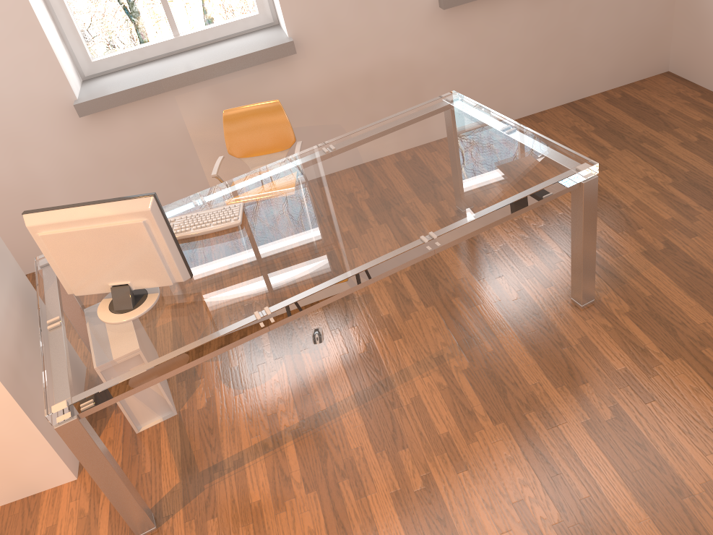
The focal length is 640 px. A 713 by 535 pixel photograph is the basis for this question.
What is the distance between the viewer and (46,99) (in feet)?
12.2

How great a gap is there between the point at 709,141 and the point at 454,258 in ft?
5.96

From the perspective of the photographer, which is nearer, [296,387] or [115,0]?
[296,387]

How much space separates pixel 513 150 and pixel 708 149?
1.77 m

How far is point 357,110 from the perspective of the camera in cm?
427

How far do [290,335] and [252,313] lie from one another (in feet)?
3.36

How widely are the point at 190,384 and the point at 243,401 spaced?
0.34m

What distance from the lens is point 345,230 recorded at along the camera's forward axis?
2563 millimetres

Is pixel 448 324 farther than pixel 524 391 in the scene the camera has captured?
Yes

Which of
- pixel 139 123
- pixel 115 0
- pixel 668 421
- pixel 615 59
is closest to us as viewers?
pixel 668 421

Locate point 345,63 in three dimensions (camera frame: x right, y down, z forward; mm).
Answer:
(-69, -1298, 4075)

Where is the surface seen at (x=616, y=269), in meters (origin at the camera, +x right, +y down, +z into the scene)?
(1.29, 0.01, 3.17)

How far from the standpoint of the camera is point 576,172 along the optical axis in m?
2.56

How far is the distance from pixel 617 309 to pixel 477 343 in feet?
2.18

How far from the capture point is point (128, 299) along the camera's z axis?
2.42 m

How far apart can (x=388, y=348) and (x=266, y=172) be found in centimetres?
103

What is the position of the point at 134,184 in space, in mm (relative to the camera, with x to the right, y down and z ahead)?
(-1436, -536, 4152)

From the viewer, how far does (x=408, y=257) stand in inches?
94.3

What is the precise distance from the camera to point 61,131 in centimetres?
385

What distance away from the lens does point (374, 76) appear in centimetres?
417

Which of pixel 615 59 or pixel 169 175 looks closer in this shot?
pixel 169 175

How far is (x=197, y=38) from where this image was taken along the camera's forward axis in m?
4.08

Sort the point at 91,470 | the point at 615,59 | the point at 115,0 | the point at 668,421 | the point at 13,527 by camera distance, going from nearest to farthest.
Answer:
the point at 91,470 < the point at 668,421 < the point at 13,527 < the point at 615,59 < the point at 115,0
